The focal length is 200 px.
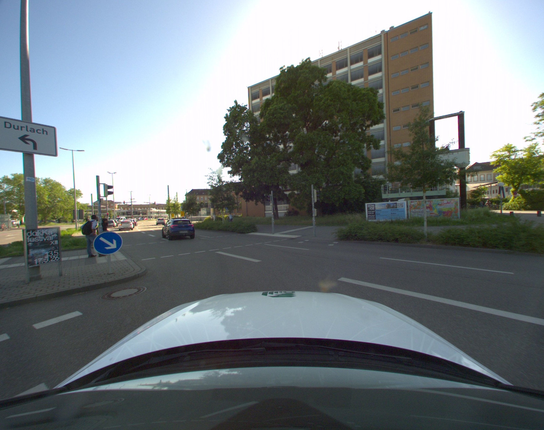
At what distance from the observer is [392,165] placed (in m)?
10.7

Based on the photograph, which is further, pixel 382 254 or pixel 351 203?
pixel 351 203

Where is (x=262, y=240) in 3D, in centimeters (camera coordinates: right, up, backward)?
(-86, -169, -1301)

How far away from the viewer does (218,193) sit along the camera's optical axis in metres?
23.2

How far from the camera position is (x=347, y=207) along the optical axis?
27687 mm

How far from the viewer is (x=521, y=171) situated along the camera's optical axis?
3121 centimetres

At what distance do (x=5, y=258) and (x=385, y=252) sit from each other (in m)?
16.3

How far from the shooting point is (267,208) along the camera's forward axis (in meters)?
43.2

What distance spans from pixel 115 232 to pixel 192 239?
9.75 meters

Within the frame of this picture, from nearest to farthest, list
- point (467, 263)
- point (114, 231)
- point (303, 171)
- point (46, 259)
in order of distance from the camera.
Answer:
1. point (114, 231)
2. point (467, 263)
3. point (46, 259)
4. point (303, 171)

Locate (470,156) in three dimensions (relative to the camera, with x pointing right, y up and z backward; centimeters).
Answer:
(1979, 578, -2072)

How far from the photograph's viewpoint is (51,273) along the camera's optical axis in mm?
5552

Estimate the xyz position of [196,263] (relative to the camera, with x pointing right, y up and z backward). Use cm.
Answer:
(-266, -165, -687)

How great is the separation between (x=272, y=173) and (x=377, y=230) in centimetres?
1380

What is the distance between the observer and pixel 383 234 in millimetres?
10132

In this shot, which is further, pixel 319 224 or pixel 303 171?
pixel 303 171

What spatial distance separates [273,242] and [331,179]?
41.9ft

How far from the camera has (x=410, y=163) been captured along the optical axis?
29.2 ft

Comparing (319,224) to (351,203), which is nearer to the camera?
(319,224)

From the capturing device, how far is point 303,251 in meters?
8.69

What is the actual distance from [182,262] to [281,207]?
114 ft

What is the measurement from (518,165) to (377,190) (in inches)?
939

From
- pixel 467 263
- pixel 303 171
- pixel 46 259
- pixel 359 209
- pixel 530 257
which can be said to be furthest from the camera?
pixel 359 209
